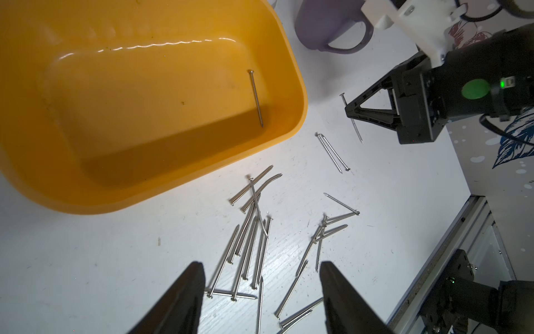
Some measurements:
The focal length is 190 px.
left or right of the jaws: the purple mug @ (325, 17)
Right, no doubt.
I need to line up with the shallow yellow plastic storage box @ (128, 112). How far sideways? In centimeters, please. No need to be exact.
Estimate: 14 cm left.
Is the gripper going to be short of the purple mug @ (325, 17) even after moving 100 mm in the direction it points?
Yes.
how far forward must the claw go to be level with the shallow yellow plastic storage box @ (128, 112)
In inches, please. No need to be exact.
Roughly 5 in ahead of the tips.
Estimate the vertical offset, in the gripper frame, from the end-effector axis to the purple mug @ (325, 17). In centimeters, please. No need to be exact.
It's 14 cm up in the gripper's frame.
